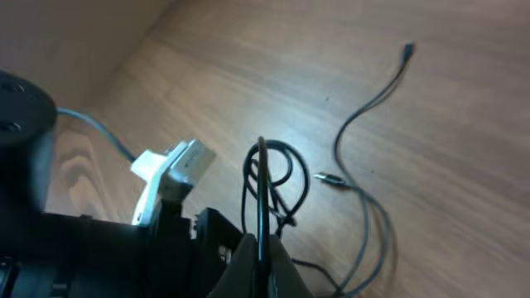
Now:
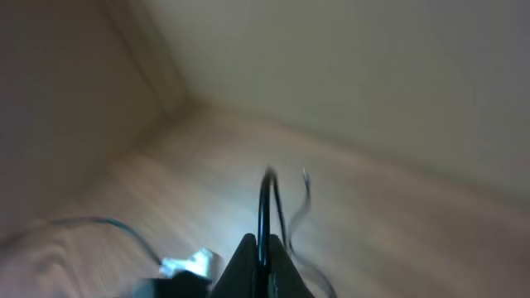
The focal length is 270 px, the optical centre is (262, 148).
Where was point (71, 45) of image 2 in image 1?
out of view
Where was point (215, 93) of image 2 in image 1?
out of view
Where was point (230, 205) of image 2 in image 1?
[265, 96]
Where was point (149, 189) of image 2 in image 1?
[164, 84]
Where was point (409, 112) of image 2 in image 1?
out of view
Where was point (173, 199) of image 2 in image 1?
[192, 95]
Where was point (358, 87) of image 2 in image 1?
out of view
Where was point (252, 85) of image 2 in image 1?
out of view
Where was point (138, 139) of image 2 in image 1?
[148, 24]
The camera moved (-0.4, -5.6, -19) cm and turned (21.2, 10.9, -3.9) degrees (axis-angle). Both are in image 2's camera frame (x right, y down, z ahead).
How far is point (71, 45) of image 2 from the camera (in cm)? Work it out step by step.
Same point in image 1: out of view, so can't triangulate
Depth: about 66.9 cm
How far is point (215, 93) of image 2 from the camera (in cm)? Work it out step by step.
Same point in image 1: out of view, so can't triangulate
Depth: about 87.0 cm
